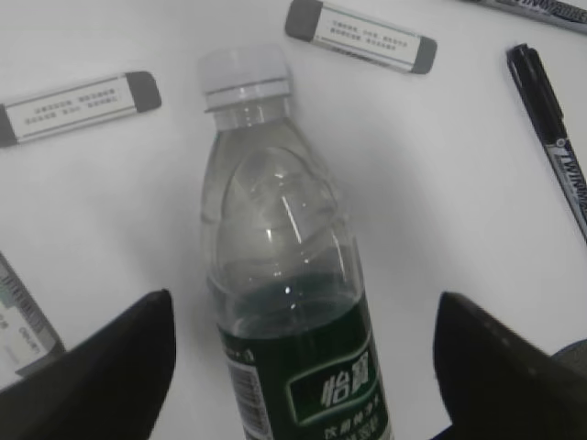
> In the direction the gripper is pointing, how far off is the bottle at (284, 274)? (in cm)
3.5
> Sideways, where's the grey-and-white eraser at (48, 114) compared to the fingertips? (in cm)
left by 9.4
> the pen at (525, 63) less than 30cm from the end effector fingertips
Yes.
> Distance from the jaw tips to the grey-and-white eraser at (48, 114) along the approach axis? (in cm)
6.8
